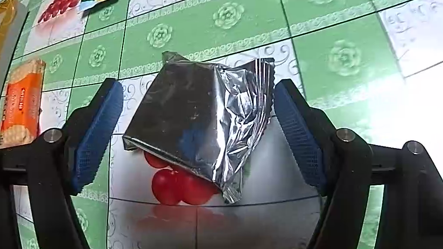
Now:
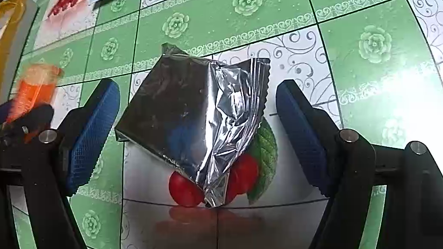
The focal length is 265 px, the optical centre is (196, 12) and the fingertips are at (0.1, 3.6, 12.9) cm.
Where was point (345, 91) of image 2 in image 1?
[314, 101]
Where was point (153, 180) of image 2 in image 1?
[138, 180]
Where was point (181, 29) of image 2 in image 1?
[164, 40]
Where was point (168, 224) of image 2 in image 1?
[151, 221]
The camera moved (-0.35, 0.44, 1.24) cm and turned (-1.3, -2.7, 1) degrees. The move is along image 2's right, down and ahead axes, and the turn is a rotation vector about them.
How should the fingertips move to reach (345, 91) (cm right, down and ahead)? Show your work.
Match in image 1: (314, 101)
Lens distortion: too large to triangulate
Depth by eye ≈ 11.4 cm
Right of the camera ≈ 7.5 cm
Down from the camera ≈ 4.0 cm
Offset = (right, down, depth) − fingertips = (7.5, 4.0, 11.4) − (0.1, 3.6, 12.9) = (7.4, 0.4, -1.5) cm
Would closing now pinch that exact spot? no
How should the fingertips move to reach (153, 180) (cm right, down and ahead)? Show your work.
Match in image 1: (138, 180)
Lens distortion: too large to triangulate
Depth by eye ≈ 13.6 cm
Right of the camera ≈ -2.6 cm
Down from the camera ≈ 10.1 cm
Offset = (right, down, depth) − fingertips = (-2.6, 10.1, 13.6) − (0.1, 3.6, 12.9) = (-2.7, 6.5, 0.7) cm
Would closing now pinch that exact spot? no
